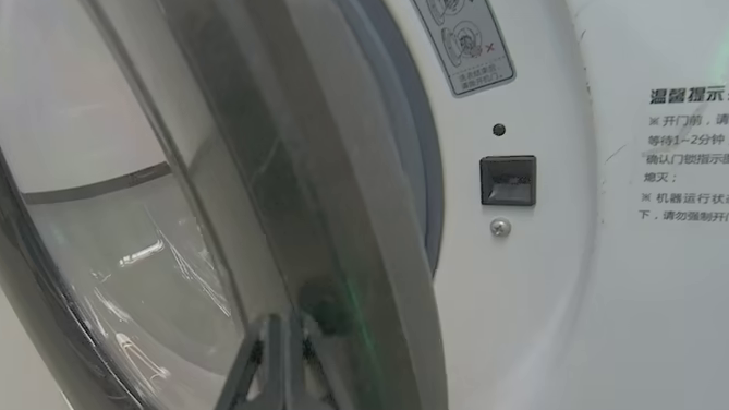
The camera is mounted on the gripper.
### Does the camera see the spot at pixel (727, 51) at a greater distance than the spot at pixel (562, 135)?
Nope

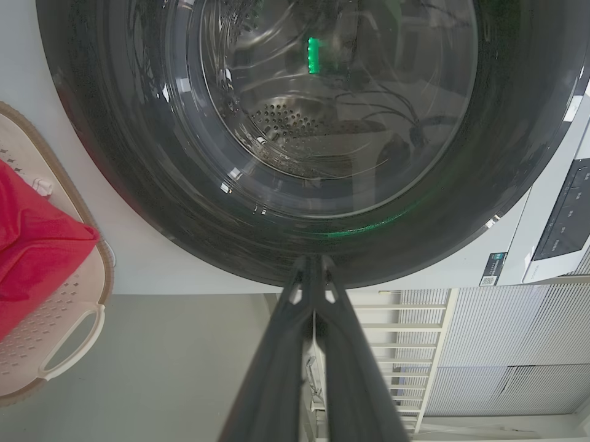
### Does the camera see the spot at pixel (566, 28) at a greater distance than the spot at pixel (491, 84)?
Nope

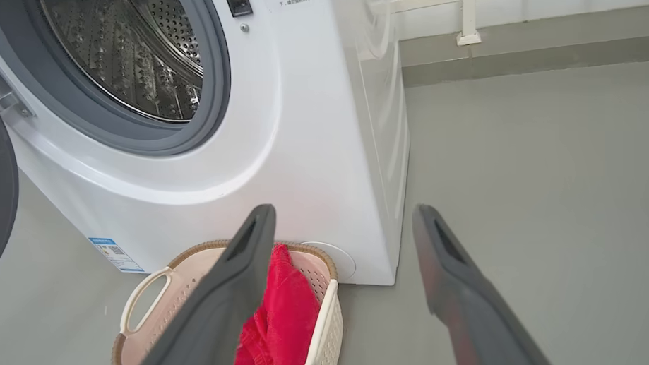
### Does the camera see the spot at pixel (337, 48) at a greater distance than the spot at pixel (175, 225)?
Nope

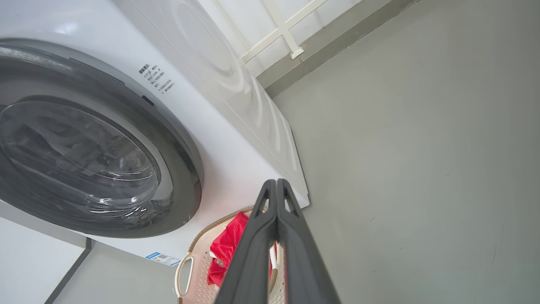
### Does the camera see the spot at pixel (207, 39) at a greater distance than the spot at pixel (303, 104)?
Nope

